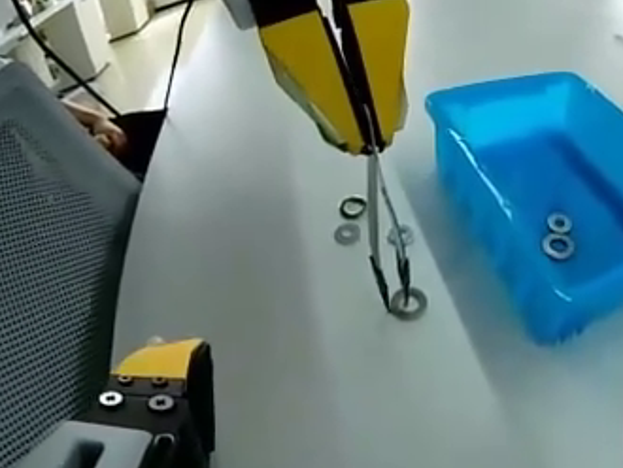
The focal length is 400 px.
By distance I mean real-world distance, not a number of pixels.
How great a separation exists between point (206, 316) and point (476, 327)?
0.147m

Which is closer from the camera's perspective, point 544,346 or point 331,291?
point 544,346

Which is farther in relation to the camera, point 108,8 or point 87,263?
point 108,8

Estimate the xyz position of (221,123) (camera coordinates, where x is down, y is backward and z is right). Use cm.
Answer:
(-10.0, -36.6, -8.9)

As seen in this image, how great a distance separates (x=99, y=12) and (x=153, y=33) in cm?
70.2

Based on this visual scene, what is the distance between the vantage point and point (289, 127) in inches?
13.25

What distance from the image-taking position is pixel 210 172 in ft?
1.036

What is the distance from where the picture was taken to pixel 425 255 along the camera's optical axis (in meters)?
0.219

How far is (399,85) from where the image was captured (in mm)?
111

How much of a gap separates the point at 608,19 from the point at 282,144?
1.686 feet

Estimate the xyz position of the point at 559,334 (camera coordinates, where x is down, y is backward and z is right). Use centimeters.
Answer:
(5.1, -15.4, 10.9)

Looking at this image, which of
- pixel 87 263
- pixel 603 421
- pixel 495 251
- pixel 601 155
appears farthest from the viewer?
pixel 87 263

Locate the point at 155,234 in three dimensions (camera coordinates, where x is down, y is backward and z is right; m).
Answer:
(0.004, -0.280, -0.116)

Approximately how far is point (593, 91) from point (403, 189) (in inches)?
5.96

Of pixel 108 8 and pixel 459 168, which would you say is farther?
pixel 108 8

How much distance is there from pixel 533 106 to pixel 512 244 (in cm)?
13.9

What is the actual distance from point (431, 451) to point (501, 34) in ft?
1.500

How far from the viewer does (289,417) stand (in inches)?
6.92

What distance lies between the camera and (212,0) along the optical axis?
3.646 meters

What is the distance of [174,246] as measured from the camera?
0.268m

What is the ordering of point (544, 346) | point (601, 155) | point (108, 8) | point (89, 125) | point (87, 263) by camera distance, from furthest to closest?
point (108, 8) > point (89, 125) > point (87, 263) > point (601, 155) > point (544, 346)

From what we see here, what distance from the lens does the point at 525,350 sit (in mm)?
167

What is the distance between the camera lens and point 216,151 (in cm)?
33.5
